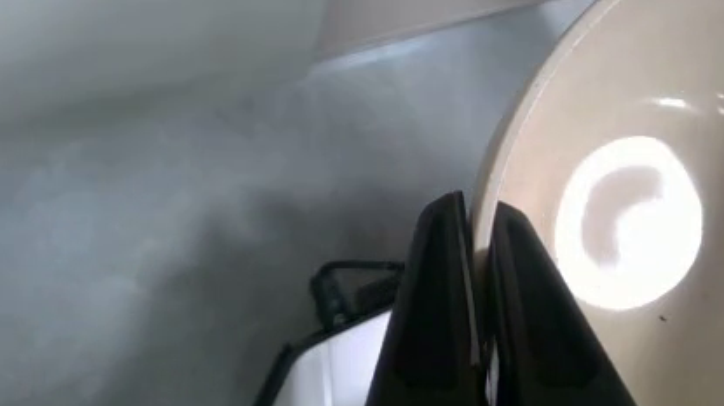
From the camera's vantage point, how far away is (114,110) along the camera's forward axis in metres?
0.533

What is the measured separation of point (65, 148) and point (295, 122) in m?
0.250

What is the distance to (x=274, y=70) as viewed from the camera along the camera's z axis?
0.556 m

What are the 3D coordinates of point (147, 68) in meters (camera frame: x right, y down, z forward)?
(-0.159, -0.100, 0.457)

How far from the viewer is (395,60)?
76.2 cm

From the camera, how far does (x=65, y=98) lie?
0.461m

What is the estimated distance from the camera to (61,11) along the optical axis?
33.5 cm

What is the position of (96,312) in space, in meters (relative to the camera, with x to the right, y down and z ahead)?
(-0.284, 0.120, 0.645)

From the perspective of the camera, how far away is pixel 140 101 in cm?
52.8

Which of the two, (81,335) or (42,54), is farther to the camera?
(81,335)

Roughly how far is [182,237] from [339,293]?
256mm

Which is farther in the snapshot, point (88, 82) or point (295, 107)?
point (295, 107)

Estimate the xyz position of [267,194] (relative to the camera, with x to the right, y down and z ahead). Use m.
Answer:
(-0.110, -0.009, 0.701)

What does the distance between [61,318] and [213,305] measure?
153mm

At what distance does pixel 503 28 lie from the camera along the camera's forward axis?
2.631 ft

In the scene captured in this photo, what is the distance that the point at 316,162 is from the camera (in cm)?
71.9

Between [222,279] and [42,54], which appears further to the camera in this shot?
[222,279]

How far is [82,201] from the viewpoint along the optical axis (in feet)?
2.157

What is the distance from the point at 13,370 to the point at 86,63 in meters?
0.383

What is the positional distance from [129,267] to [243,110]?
221 millimetres

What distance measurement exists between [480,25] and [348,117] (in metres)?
0.237
